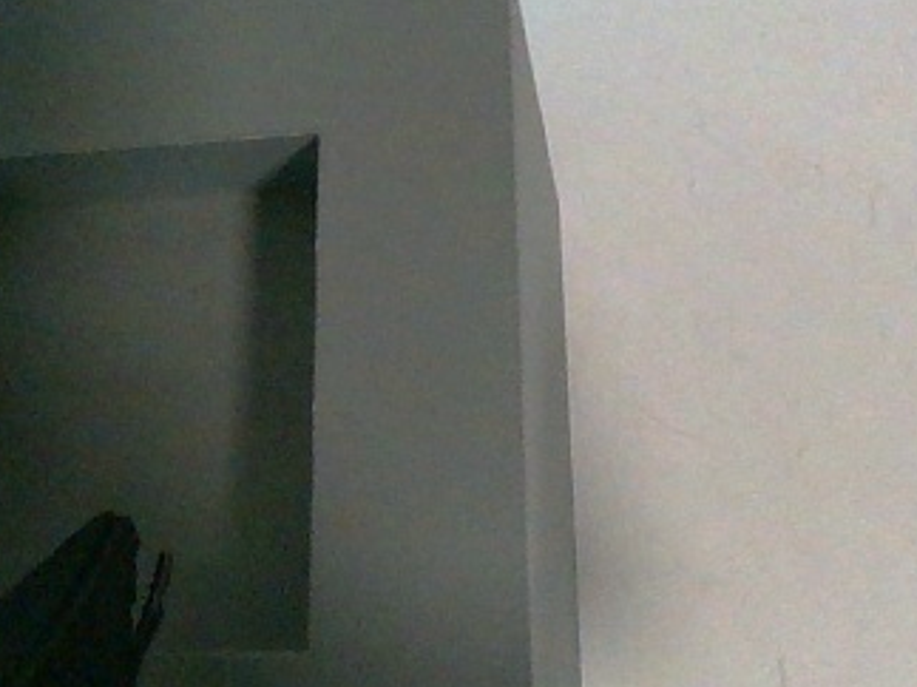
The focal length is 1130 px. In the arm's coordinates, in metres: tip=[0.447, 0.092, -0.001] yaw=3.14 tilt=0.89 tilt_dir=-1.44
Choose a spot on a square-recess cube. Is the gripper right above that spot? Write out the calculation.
Square-recess cube: at (404, 288)
Where the gripper would land: (551, 526)
Error right in the picture: about -0.014 m
Error up in the picture: about 0.023 m
Picture right, in the arm's axes = (cos(yaw), sin(yaw)) = (cos(3.14), sin(3.14)) = (-1.000, 0.002)
Picture up, in the arm's axes = (-sin(yaw), cos(yaw)) = (-0.002, -1.000)
Move = error right * picture right + error up * picture up = -0.014 * (-1.000, 0.002) + 0.023 * (-0.002, -1.000) = (0.014, -0.023) m
Target = tip + move = (0.447, 0.092) + (0.014, -0.023) = (0.461, 0.069) m
Length of the move = sqrt(0.014^2 + (-0.023)^2) = 0.027 m
Lined up (within 0.02 m)? 0.027 >= 0.02, so no
